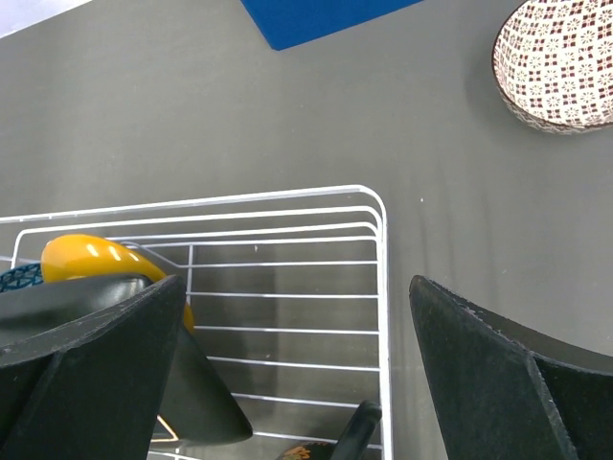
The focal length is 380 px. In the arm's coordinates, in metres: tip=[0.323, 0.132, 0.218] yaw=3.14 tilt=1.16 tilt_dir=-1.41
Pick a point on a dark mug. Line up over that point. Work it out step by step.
Dark mug: pixel (351, 445)
Going straight down, the gripper lands at: (378, 309)
Gap right in the picture: about -0.010 m
Gap up in the picture: about -0.091 m
Picture right, in the arm's axes = (cos(yaw), sin(yaw)) = (cos(3.14), sin(3.14)) = (-1.000, 0.002)
Picture up, in the arm's axes = (-sin(yaw), cos(yaw)) = (-0.002, -1.000)
Move = gap right * picture right + gap up * picture up = -0.010 * (-1.000, 0.002) + (-0.091) * (-0.002, -1.000) = (0.010, 0.091) m
New position = tip + move = (0.323, 0.132) + (0.010, 0.091) = (0.333, 0.223) m
Length of the move = sqrt(0.010^2 + 0.091^2) = 0.092 m
Lined up before moving (within 0.02 m)? 0.092 >= 0.02, so no
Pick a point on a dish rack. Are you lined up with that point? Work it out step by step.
Dish rack: pixel (283, 268)
Going straight down, the gripper lands at: (378, 309)
Gap right in the picture: about -0.091 m
Gap up in the picture: about 0.041 m
Picture right, in the arm's axes = (cos(yaw), sin(yaw)) = (cos(3.14), sin(3.14)) = (-1.000, 0.002)
Picture up, in the arm's axes = (-sin(yaw), cos(yaw)) = (-0.002, -1.000)
Move = gap right * picture right + gap up * picture up = -0.091 * (-1.000, 0.002) + 0.041 * (-0.002, -1.000) = (0.091, -0.041) m
New position = tip + move = (0.323, 0.132) + (0.091, -0.041) = (0.414, 0.091) m
Length of the move = sqrt(0.091^2 + (-0.041)^2) = 0.100 m
Lined up (within 0.02 m)? 0.100 >= 0.02, so no
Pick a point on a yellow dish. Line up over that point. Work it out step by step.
Yellow dish: pixel (71, 256)
Going straight down, the gripper lands at: (378, 309)
Gap right in the picture: about -0.241 m
Gap up in the picture: about 0.043 m
Picture right, in the arm's axes = (cos(yaw), sin(yaw)) = (cos(3.14), sin(3.14)) = (-1.000, 0.002)
Picture up, in the arm's axes = (-sin(yaw), cos(yaw)) = (-0.002, -1.000)
Move = gap right * picture right + gap up * picture up = -0.241 * (-1.000, 0.002) + 0.043 * (-0.002, -1.000) = (0.241, -0.043) m
New position = tip + move = (0.323, 0.132) + (0.241, -0.043) = (0.564, 0.089) m
Length of the move = sqrt(0.241^2 + (-0.043)^2) = 0.245 m
Lined up before moving (within 0.02 m)? 0.245 >= 0.02, so no
